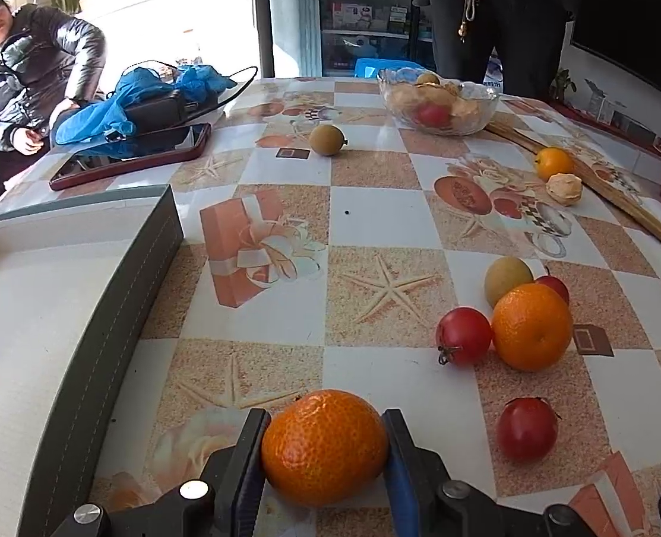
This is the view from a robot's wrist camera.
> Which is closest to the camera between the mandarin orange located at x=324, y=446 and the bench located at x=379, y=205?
the mandarin orange
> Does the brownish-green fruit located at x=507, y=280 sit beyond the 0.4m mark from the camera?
nope
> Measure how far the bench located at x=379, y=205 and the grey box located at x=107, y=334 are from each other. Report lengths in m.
roughly 0.171m
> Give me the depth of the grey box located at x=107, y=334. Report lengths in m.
roughly 0.119m
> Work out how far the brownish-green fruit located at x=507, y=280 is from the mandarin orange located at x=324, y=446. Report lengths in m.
roughly 0.115m
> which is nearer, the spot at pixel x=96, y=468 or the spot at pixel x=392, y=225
the spot at pixel x=96, y=468
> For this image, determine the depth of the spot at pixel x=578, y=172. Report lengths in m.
roughly 0.291m
